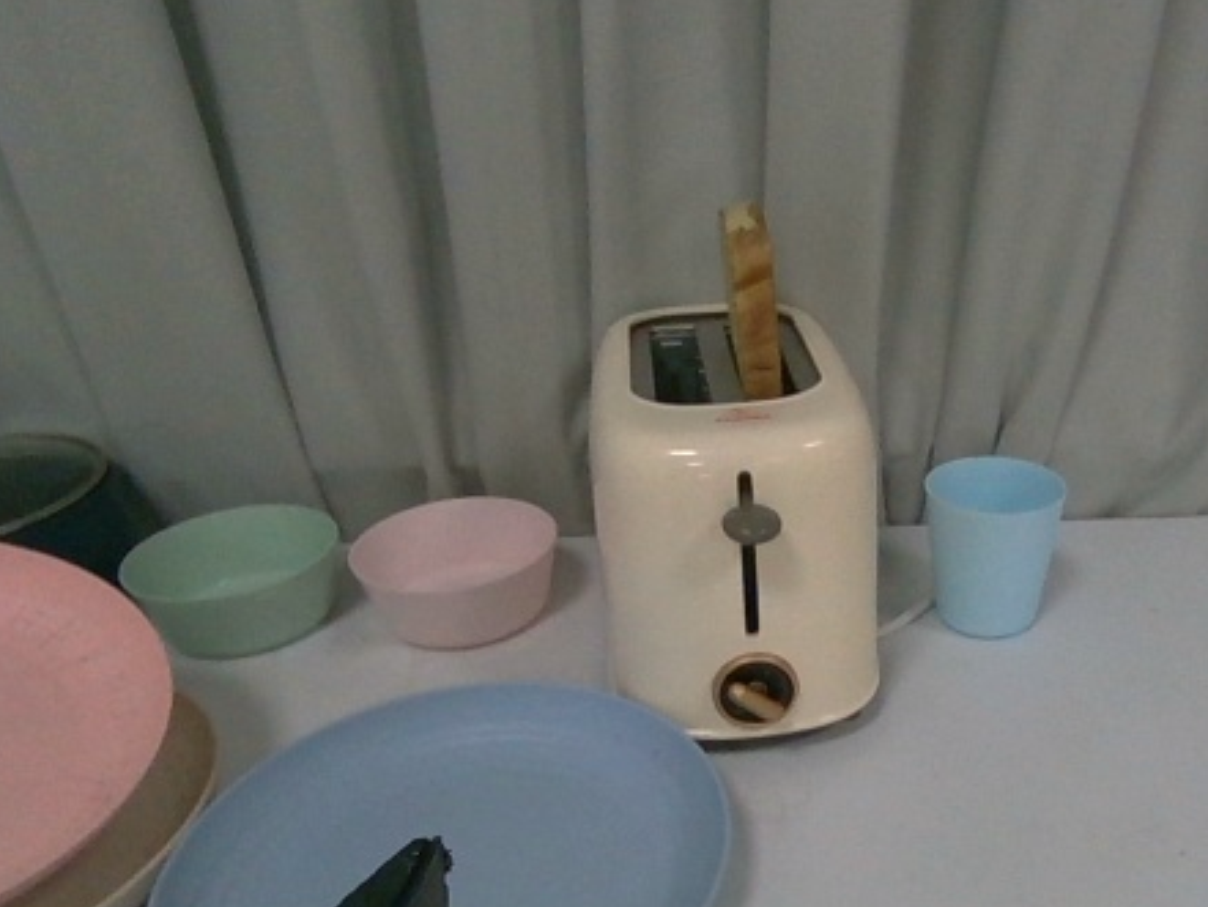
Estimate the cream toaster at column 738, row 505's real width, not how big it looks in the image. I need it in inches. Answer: 5.0 inches
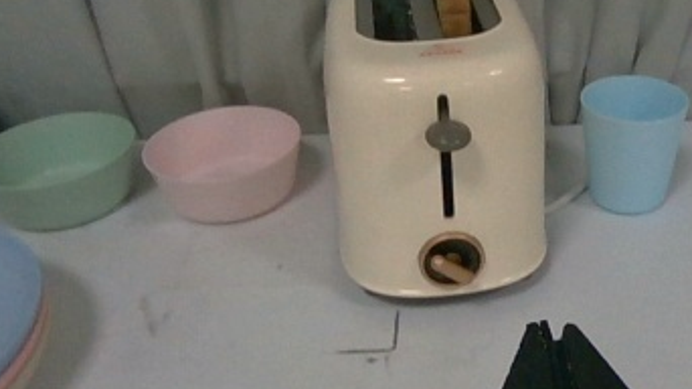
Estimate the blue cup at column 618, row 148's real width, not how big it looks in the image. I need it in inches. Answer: 2.5 inches
